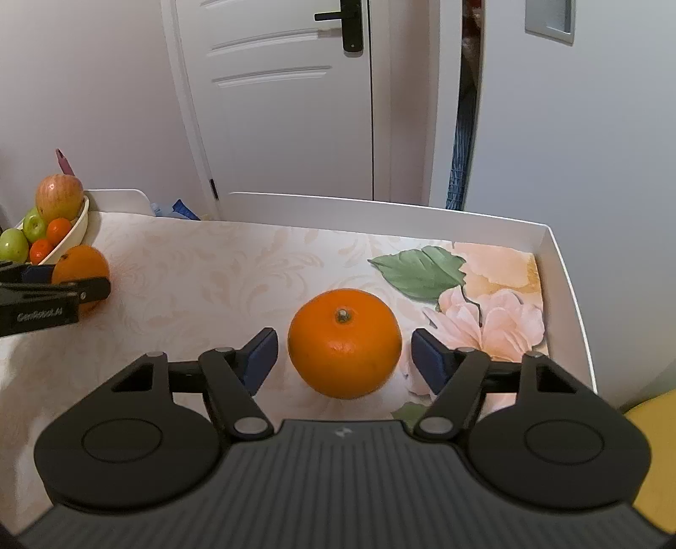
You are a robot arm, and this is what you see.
**Question:** What's the distance to the spot at (578, 362) from the camera position?
**Answer:** 12.5cm

**Question:** Tell me the distance from the viewpoint to the spot at (395, 350).
**Answer:** 14.4cm

**Question:** what is distance between the spot at (271, 53) and the spot at (148, 295)
**Answer:** 104.3cm

**Question:** Judging by depth only, is the spot at (478, 345) nearer to the viewer than the spot at (148, 295)? Return a boolean.
**Answer:** True

**Question:** What distance separates the spot at (611, 250) from the camera?
**Answer:** 27.1cm

**Question:** What depth does the camera see the spot at (321, 263) at?
**Answer:** 23.9cm

**Question:** Need depth of the spot at (271, 53) from the camera.
**Answer:** 92.8cm

